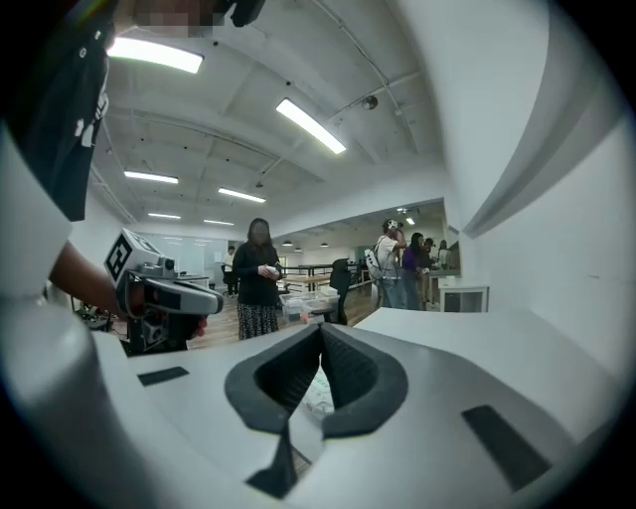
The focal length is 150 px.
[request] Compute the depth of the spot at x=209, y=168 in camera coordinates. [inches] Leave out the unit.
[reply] 128.6
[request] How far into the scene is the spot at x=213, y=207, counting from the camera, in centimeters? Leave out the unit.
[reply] 537.1
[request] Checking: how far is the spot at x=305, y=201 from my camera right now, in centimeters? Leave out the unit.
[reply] 449.1
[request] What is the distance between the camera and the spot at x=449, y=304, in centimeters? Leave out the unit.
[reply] 136.9
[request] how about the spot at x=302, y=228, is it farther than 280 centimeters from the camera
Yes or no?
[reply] Yes.
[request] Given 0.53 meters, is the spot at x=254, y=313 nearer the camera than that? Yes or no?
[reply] No.
